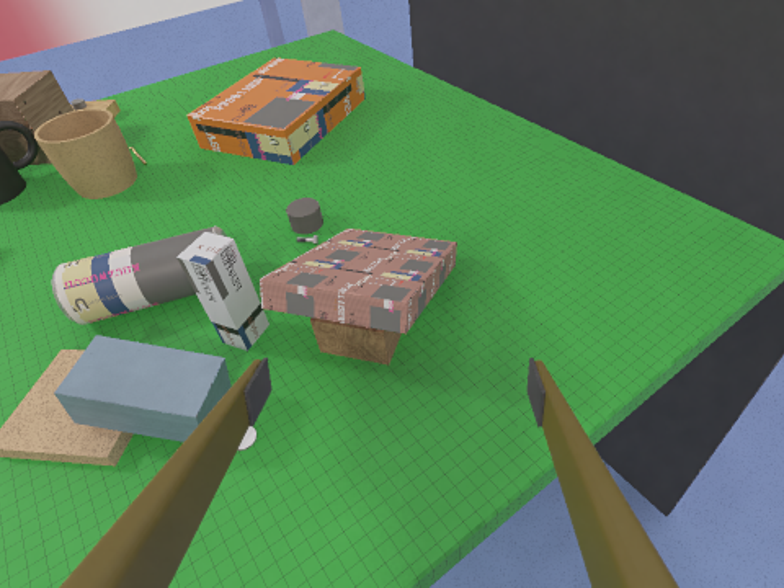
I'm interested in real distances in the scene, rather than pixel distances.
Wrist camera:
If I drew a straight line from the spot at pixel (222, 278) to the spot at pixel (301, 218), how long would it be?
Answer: 5.9 inches.
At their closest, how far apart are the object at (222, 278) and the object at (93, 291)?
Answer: 1.2 inches.
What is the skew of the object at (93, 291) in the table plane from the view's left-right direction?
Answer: 17 degrees.
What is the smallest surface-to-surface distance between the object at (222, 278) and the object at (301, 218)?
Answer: 4.5 inches.
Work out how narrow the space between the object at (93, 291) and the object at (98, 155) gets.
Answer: 6.6 inches.
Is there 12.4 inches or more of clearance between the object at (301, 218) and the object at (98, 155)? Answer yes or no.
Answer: No.
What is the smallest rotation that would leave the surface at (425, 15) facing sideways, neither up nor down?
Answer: 0 degrees.
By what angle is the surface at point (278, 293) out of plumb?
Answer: 24 degrees.
